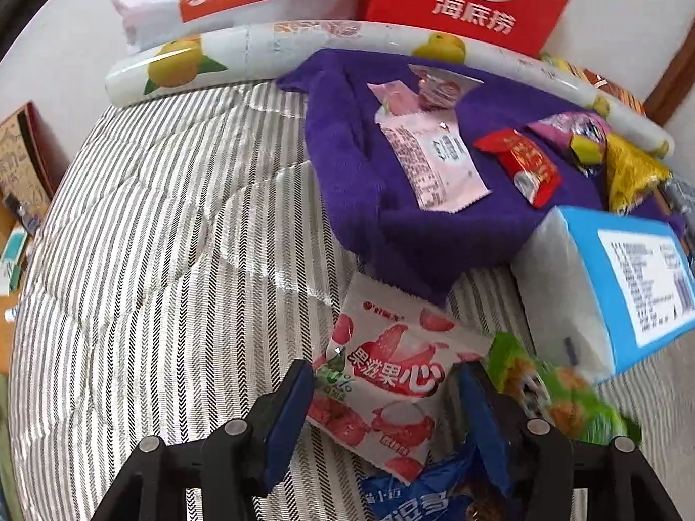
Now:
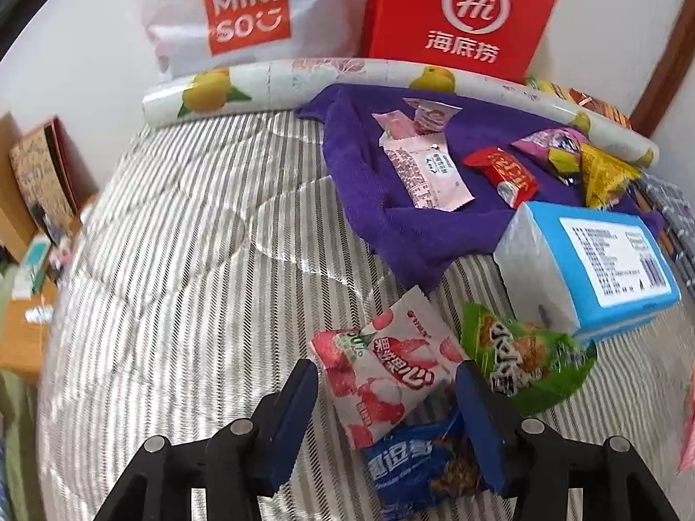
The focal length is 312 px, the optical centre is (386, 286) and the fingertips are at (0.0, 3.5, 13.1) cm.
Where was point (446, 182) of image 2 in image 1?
[457, 171]
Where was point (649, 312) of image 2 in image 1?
[676, 339]
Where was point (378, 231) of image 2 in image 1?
[371, 238]
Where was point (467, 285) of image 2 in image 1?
[480, 305]
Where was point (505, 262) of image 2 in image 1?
[525, 276]
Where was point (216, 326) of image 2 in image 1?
[173, 360]
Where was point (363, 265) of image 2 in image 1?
[351, 280]
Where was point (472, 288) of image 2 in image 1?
[485, 310]
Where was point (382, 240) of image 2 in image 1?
[375, 248]
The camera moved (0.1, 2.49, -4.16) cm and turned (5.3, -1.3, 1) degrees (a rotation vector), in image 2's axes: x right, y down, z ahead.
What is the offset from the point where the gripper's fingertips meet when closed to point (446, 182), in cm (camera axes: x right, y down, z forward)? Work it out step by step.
Match in image 1: (457, 171)
Lens distortion: small
With the camera's turn undone = (457, 171) rotated by (-5.3, 1.3, -1) degrees = (461, 201)
Shift in y = 201 − 182 = 19 px
Pixels from centre = 201 − 286 = -85 px
Depth = (focal length × move down − pixels from centre × move ahead) ÷ shift = (312 × 2.49 − (-85) × (-4.16)) ÷ 19 = (776.88 − 353.6) ÷ 19 = 423.28 ÷ 19 = 22.3 cm
Right of the camera ≈ 4.5 cm
Down from the camera ≈ -7.8 cm
Offset = (right, down, depth) − fingertips = (4.5, -7.8, 22.3) − (0.0, 3.5, 13.1) = (4.5, -11.3, 9.2) cm
Between the fingers? no
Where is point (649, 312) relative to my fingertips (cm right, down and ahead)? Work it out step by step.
Match in image 1: (676, 339)
Lens distortion: too large to triangulate
Depth ≈ 17.2 cm
Right of the camera ≈ 19.8 cm
Down from the camera ≈ 2.0 cm
Offset = (right, down, depth) − fingertips = (19.8, 2.0, 17.2) − (0.0, 3.5, 13.1) = (19.8, -1.5, 4.1) cm
Between the fingers? no
